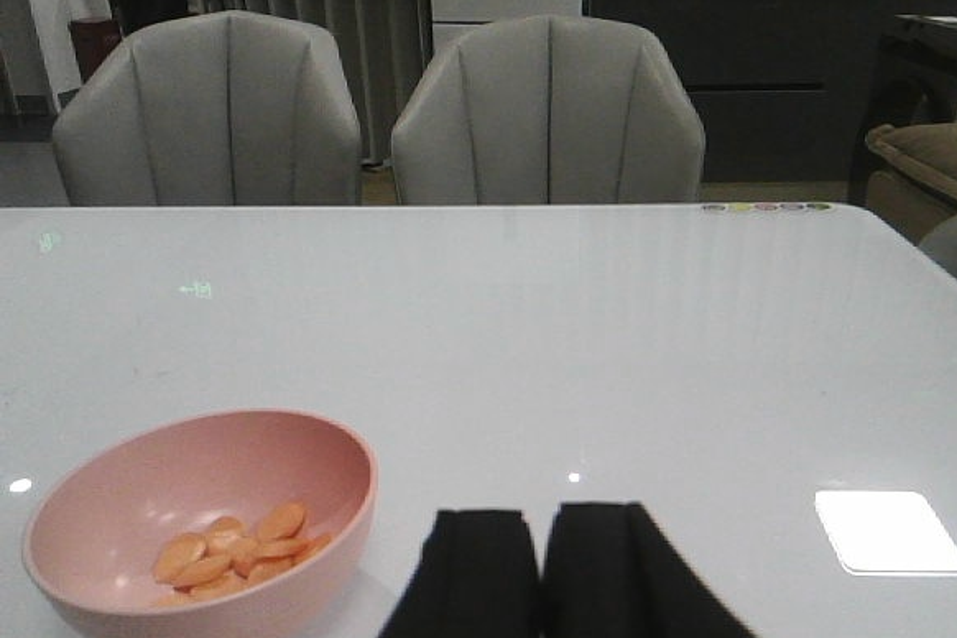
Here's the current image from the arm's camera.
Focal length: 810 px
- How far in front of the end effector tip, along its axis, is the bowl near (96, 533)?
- Roughly 0.18 metres.
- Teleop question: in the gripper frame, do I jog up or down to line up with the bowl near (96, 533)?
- Down.
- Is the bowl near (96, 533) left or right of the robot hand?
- Left.
